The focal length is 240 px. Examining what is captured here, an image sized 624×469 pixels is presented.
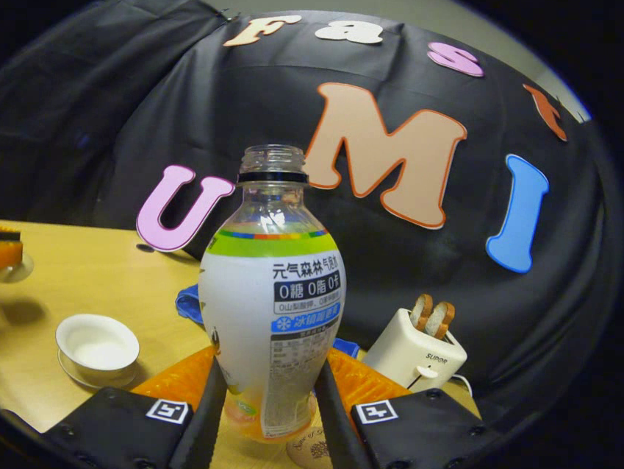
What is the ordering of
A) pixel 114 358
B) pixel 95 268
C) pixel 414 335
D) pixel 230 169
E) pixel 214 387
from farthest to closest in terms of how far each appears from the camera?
1. pixel 230 169
2. pixel 95 268
3. pixel 414 335
4. pixel 114 358
5. pixel 214 387

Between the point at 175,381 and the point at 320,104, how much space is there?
2.182ft

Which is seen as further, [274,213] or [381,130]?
[381,130]

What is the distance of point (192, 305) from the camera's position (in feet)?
1.314

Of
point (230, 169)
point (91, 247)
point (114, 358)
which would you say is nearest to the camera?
point (114, 358)

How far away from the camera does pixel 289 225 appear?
0.288 feet

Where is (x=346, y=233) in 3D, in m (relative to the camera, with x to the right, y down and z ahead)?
(0.082, -0.004, 0.551)

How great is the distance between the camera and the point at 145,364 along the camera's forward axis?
213 mm

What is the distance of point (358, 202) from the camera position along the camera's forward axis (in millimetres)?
532

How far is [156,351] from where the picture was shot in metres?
0.251

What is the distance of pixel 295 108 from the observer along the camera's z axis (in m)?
0.562

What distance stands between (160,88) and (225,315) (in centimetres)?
106.5

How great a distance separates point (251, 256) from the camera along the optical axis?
77 mm

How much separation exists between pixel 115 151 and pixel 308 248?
996 mm

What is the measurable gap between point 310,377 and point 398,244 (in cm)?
47.4

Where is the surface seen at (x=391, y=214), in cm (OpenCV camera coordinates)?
(18.3, -5.2, 51.6)

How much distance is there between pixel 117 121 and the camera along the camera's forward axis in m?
0.572

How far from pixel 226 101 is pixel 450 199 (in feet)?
2.487

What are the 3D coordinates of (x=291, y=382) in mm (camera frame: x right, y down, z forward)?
(-6, 76, 87)

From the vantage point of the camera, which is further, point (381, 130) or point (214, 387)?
point (381, 130)

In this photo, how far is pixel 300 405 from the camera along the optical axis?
0.341ft

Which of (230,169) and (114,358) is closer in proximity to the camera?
(114,358)

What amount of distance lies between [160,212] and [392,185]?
0.713 metres
